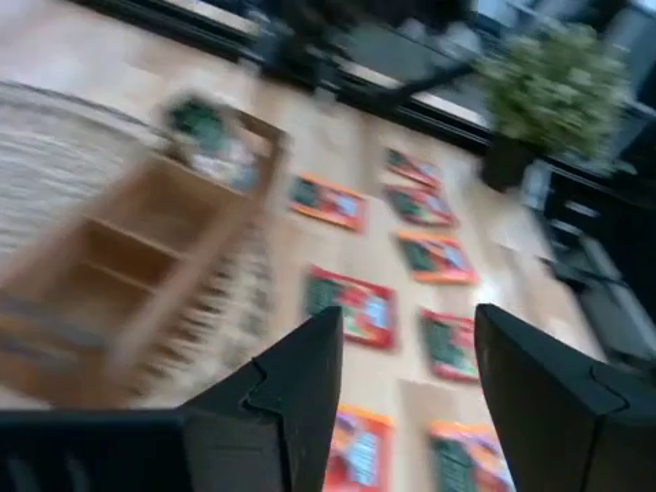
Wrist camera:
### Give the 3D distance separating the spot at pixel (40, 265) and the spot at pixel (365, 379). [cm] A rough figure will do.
21

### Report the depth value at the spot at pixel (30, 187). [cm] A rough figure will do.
33

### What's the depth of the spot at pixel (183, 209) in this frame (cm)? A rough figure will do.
34

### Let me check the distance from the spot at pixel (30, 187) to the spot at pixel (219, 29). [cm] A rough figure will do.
41

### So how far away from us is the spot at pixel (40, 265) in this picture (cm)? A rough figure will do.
24

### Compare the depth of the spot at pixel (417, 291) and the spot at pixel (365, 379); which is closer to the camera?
spot at pixel (365, 379)

